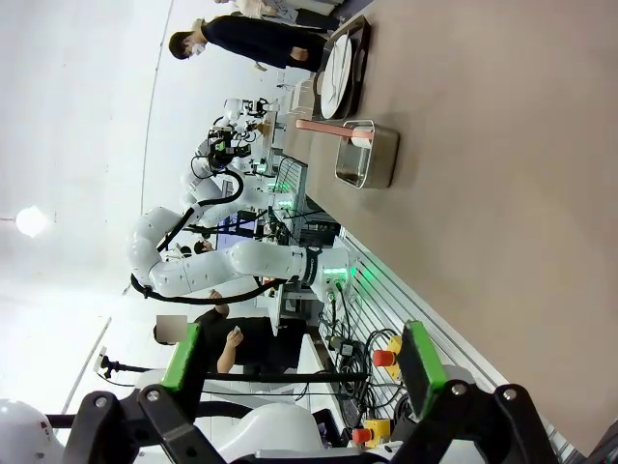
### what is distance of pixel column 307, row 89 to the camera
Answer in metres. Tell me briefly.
2.03 m.

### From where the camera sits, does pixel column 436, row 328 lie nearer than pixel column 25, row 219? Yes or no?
yes

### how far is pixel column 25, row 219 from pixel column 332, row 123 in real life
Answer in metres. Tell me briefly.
About 4.20 m apart.

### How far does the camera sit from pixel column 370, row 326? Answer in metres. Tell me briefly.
It's about 0.97 m away.

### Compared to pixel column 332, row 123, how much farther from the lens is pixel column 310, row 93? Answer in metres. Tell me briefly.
Depth difference is 0.98 m.

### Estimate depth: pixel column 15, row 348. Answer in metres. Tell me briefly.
I'd estimate 2.74 m.

